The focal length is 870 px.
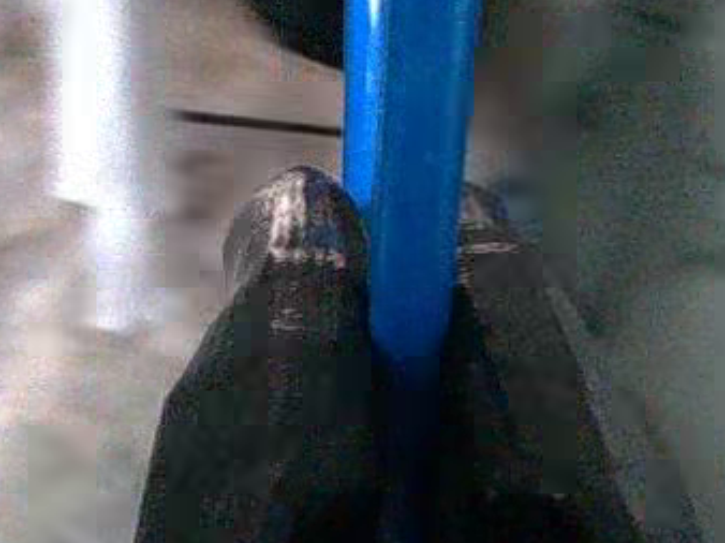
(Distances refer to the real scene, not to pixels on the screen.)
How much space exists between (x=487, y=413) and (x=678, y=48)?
85.7 cm

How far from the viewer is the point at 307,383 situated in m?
0.061

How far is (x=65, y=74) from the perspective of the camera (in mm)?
782

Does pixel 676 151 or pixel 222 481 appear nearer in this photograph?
pixel 222 481

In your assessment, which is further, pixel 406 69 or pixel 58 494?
pixel 58 494

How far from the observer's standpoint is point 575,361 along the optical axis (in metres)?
0.065

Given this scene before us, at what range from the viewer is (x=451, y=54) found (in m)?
0.060

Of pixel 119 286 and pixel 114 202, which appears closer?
pixel 114 202

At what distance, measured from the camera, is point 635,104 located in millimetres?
905

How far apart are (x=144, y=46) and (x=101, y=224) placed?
0.195 meters

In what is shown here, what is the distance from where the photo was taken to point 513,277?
0.072m

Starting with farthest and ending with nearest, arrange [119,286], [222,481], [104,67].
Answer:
[119,286] > [104,67] > [222,481]

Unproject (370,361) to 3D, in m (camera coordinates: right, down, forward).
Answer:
(0.001, 0.006, 0.065)

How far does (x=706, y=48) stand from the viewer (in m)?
0.776

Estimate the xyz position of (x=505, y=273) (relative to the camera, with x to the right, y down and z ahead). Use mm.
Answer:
(12, 0, 73)

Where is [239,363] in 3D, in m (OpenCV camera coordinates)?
(-0.009, 0.006, 0.062)

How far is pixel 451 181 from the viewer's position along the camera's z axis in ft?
0.207

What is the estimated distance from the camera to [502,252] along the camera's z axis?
0.076 metres

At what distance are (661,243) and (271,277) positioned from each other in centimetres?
81.3

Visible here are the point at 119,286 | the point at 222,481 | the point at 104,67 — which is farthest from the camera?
the point at 119,286

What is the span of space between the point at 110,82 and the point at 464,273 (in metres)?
0.811
